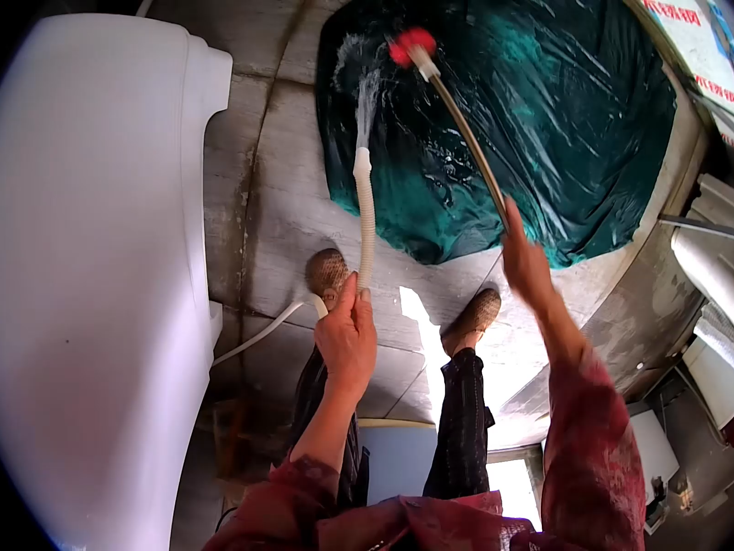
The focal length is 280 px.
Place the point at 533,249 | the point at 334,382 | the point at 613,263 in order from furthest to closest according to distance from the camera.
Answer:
the point at 613,263, the point at 533,249, the point at 334,382

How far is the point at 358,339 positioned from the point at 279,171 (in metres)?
0.399

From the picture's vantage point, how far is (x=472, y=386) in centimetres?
59.3

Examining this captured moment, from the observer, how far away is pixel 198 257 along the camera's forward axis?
47.0cm

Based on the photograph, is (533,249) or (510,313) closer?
(533,249)

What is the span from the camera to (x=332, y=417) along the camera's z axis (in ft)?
0.922

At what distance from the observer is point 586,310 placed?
2.366ft

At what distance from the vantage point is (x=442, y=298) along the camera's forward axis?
69.6cm

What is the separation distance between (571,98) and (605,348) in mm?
1054

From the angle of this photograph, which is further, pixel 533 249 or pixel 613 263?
pixel 613 263

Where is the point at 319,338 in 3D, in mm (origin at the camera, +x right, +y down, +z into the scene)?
(-55, 71, 314)

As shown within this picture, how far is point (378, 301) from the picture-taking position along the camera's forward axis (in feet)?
2.315

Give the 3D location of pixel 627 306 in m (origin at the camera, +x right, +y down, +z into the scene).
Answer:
(0.969, 0.125, 0.713)

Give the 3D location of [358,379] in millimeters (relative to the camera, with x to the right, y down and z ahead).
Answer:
(-10, 111, 289)

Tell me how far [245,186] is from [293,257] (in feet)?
0.647

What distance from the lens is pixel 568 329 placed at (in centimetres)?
26.5

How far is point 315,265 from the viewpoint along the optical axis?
618mm

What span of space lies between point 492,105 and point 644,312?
1.071 metres

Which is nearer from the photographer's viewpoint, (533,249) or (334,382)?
(334,382)

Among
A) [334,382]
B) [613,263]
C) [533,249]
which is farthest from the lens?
[613,263]

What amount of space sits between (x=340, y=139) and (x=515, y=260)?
36.1 centimetres

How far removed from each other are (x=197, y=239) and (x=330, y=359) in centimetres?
34.4

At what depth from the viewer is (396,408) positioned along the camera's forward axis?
3.276 ft
